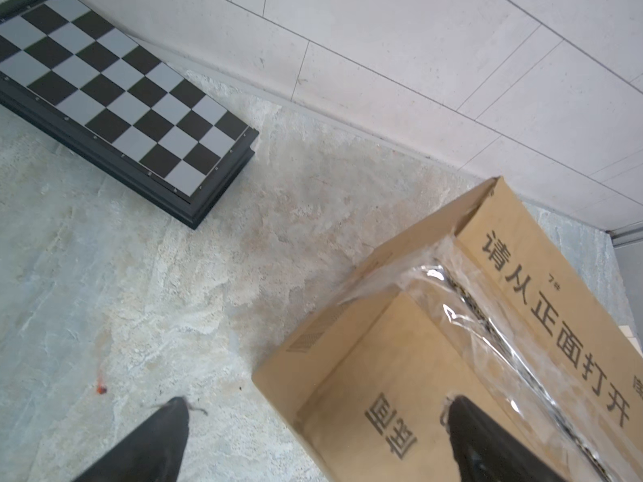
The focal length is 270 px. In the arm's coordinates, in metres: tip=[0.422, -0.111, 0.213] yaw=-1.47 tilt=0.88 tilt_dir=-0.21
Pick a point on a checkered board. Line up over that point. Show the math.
Checkered board: at (54, 49)
Spot straight below the gripper: (244, 381)
Offset right in the image ≈ -0.211 m
Offset up in the image ≈ 0.286 m
Image right, in the arm's axes = (cos(yaw), sin(yaw)) = (cos(-1.47), sin(-1.47)) = (0.101, -0.995)
Image up, in the arm's axes = (-sin(yaw), cos(yaw)) = (0.995, 0.101)
Move = offset right × image right + offset up × image up = -0.211 × (0.101, -0.995) + 0.286 × (0.995, 0.101) = (0.263, 0.239) m
New position = tip + move = (0.422, -0.111) + (0.263, 0.239) = (0.685, 0.128) m
Distance to move = √(0.263² + 0.239²) = 0.355 m
Lined up before moving (within 0.02 m)? 0.355 ≥ 0.02, so no
